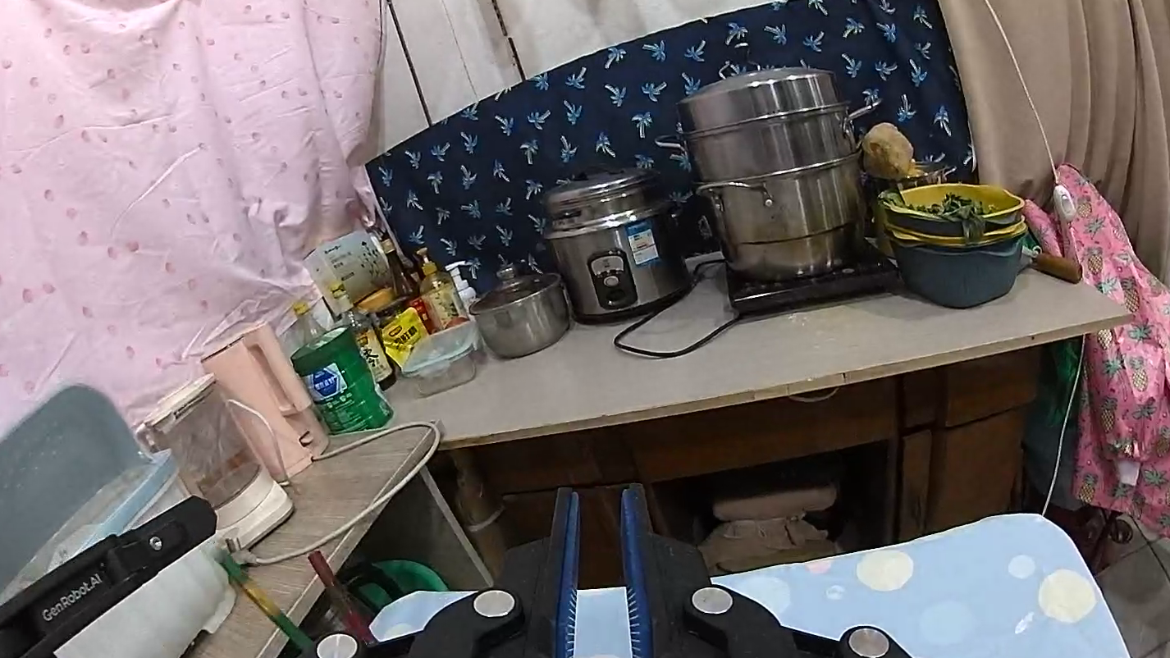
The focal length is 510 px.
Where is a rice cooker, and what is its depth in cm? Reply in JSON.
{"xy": [610, 233], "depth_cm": 86.1}
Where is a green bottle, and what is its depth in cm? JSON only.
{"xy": [332, 366], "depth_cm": 76.9}
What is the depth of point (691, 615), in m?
0.073
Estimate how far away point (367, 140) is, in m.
1.157
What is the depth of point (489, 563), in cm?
87.8
